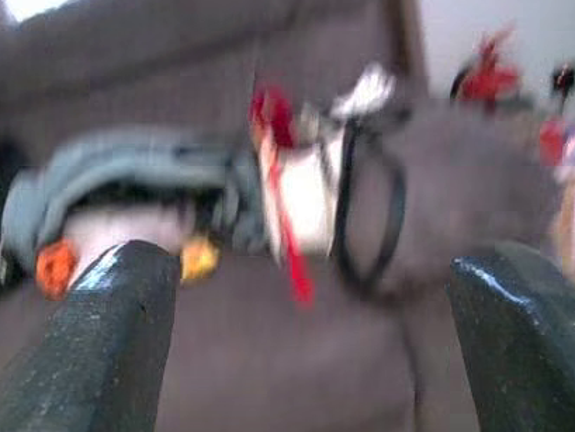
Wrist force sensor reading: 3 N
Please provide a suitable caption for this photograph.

A robotic gripper faces assorted items lying on a sofa.

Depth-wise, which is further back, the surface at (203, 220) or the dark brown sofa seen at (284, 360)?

the surface at (203, 220)

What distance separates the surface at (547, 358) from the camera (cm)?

7 cm

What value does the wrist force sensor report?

The wrist force sensor reports 3 N.

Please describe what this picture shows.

The picture is a blurry view past dark gripper fingers of a grey-brown sofa, on which lie a bluish-grey fabric item, a white item with a red strip and a black loop, and small orange and yellow objects.

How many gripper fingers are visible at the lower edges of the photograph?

Two gripper fingers are visible.

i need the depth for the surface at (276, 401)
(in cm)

81 cm

